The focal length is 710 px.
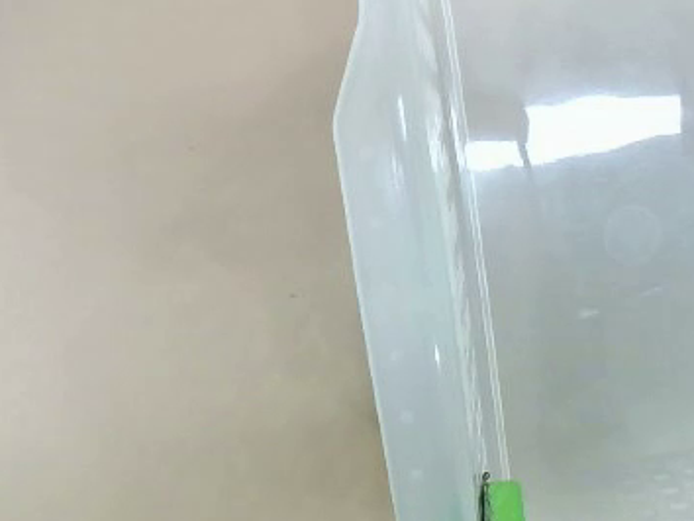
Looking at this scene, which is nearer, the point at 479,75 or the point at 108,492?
the point at 479,75

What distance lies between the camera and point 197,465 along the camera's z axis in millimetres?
224

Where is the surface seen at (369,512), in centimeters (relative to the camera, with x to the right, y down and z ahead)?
(0.6, 7.9, 21.3)

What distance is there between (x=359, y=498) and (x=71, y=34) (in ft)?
0.566

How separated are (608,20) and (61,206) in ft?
0.570

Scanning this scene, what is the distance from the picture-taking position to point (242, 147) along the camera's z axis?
20.3 cm

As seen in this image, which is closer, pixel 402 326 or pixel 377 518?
pixel 402 326

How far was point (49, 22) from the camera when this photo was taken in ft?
0.687

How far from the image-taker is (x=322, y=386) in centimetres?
21.0

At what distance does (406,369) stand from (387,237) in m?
0.019

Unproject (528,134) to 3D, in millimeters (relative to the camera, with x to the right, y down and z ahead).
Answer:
(48, -34, 183)

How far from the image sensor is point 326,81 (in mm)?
194

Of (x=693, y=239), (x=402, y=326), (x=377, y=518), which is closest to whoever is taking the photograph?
(x=402, y=326)

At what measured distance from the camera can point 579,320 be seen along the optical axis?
0.188 meters

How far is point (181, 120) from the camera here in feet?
0.673

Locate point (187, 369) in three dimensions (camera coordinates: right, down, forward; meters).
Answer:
(-0.051, 0.033, 0.218)

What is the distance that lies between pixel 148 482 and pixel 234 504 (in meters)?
0.032

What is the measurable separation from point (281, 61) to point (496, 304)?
0.091m

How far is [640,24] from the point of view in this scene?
0.173 metres

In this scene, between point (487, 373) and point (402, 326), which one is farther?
point (487, 373)

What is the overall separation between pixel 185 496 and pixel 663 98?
0.635 ft

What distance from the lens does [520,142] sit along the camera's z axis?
7.24 inches

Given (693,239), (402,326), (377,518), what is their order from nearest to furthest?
(402,326) → (693,239) → (377,518)
